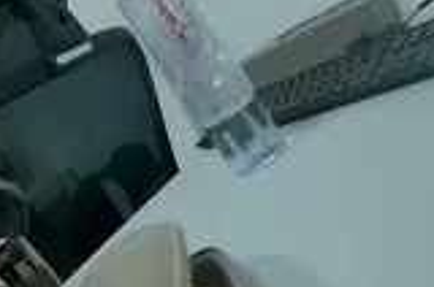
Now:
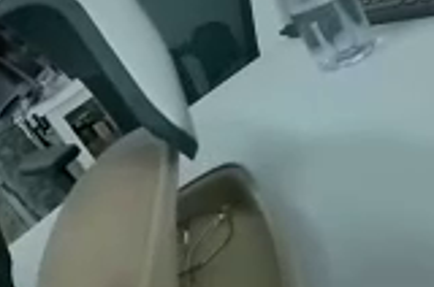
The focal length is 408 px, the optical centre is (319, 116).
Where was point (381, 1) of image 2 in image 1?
[283, 103]
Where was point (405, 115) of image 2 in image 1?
[318, 201]
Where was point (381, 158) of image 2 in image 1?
[302, 243]
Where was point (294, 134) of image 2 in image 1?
[222, 237]
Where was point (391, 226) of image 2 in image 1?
out of view
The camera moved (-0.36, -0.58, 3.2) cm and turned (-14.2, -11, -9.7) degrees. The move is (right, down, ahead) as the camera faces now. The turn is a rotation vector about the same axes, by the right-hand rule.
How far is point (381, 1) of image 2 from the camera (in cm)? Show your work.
Match in image 1: (283, 103)
Lens distortion: small
Without the rotation = (283, 103) rotated by (14.2, 11, 9.7) degrees = (373, -1)
Disparity in x = 373 - 381 = -8 px, too small to triangulate
Estimated depth ~ 43.6 cm
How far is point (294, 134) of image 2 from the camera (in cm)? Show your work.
Match in image 1: (222, 237)
Lens distortion: too large to triangulate
Estimated depth ~ 30.0 cm
